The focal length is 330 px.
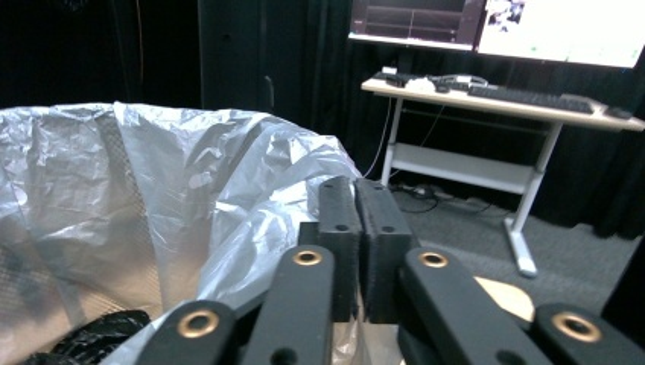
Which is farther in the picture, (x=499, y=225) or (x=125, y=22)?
(x=499, y=225)

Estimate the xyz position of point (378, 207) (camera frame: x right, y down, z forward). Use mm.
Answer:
(15, 7, 90)

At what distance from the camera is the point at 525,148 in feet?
5.624

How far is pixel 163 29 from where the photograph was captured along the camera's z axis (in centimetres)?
135.2

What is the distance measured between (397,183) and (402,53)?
0.786 m

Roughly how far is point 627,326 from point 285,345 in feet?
4.841

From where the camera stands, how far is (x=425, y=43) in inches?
62.39

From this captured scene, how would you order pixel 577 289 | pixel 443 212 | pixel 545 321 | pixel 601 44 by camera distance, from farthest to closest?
pixel 443 212 → pixel 577 289 → pixel 601 44 → pixel 545 321

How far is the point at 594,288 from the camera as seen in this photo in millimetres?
1433

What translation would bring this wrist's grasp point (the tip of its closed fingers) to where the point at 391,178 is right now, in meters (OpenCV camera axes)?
(0.432, -0.029, 1.983)

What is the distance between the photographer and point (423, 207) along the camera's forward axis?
1.940m

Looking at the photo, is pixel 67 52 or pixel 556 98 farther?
pixel 556 98

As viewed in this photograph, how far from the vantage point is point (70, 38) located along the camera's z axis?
3.780 feet

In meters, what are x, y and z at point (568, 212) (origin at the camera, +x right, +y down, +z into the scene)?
(1.384, 0.169, 1.845)

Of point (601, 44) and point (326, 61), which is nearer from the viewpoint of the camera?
point (601, 44)

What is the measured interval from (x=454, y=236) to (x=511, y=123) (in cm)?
64.6

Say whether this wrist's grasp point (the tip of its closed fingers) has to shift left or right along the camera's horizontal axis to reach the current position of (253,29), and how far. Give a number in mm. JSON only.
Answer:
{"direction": "left", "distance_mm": 304}

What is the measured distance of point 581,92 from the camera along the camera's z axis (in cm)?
160.0

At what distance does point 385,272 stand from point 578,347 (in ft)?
0.122

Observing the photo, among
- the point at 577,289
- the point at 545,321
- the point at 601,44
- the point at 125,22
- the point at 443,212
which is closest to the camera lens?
the point at 545,321

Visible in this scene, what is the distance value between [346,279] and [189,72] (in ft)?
5.068

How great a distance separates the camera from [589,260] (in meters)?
1.610

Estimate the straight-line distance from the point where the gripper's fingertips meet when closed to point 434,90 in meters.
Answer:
1.373

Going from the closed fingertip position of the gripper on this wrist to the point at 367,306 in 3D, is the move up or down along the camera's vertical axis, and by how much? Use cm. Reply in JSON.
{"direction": "down", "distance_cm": 2.3}

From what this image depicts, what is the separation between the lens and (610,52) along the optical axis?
51.36 inches

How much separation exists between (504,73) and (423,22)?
0.510 meters

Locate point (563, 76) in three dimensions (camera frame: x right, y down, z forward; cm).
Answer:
(117.5, -51.3, 159.4)
